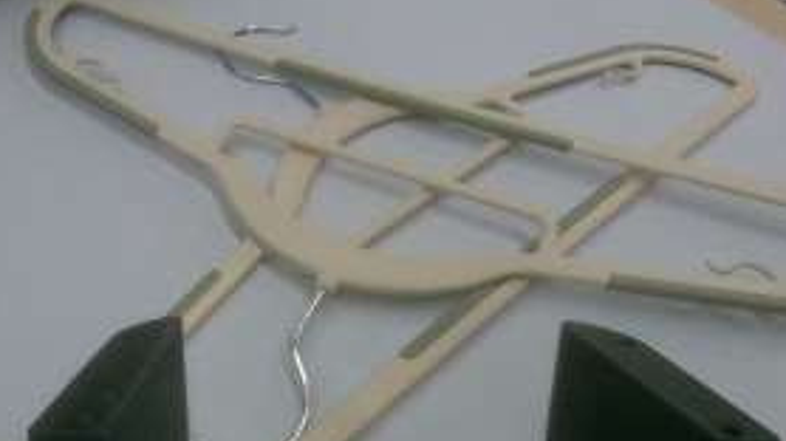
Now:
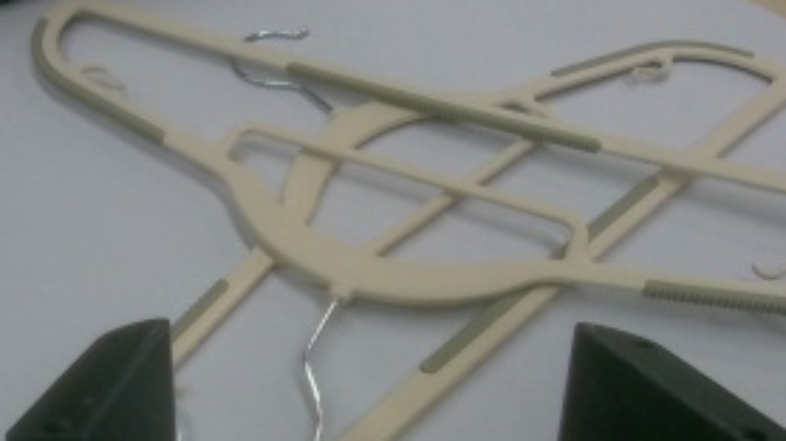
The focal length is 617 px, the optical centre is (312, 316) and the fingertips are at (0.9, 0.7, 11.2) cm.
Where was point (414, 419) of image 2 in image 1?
[394, 401]
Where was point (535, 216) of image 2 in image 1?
[510, 212]
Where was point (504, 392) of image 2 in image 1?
[478, 377]
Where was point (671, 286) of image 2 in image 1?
[633, 280]
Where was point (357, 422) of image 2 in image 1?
[342, 404]
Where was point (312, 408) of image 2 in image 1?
[300, 391]
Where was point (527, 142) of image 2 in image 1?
[504, 141]
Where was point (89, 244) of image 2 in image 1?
[86, 235]
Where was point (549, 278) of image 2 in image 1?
[522, 271]
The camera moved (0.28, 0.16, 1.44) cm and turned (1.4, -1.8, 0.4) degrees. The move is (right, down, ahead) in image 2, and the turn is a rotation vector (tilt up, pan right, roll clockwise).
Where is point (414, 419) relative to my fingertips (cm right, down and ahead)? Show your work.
In image 1: (394, 401)
Lens distortion: small
Corrected for the turn = (394, 401) rotated by (-1.4, 1.8, -0.4) degrees = (415, 416)
Disparity in y = 416 - 419 = -3 px, too small to triangulate
Depth by eye ≈ 20.1 cm
Right of the camera = (x - centre x) × depth / focal length = (414 - 312) × 20.1 / 617 = 3.3 cm
Down from the camera = (y - centre y) × depth / focal length = (419 - 316) × 20.1 / 617 = 3.4 cm
From the fingertips = (right, down, depth) - fingertips = (3.3, 3.4, 20.1) - (0.9, 0.7, 11.2) = (2.4, 2.7, 8.9) cm
Between the fingers? no
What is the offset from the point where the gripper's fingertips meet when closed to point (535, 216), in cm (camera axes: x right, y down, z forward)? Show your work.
In image 1: (510, 212)
Lens distortion: small
Corrected for the turn = (510, 212) rotated by (-1.4, 1.8, -0.4) degrees = (530, 225)
Disparity in y = 225 - 216 = 9 px, too small to triangulate
Depth by eye ≈ 25.8 cm
Right of the camera = (x - centre x) × depth / focal length = (535 - 312) × 25.8 / 617 = 9.3 cm
Down from the camera = (y - centre y) × depth / focal length = (216 - 316) × 25.8 / 617 = -4.2 cm
From the fingertips = (right, down, depth) - fingertips = (9.3, -4.2, 25.8) - (0.9, 0.7, 11.2) = (8.4, -4.9, 14.6) cm
Between the fingers? no
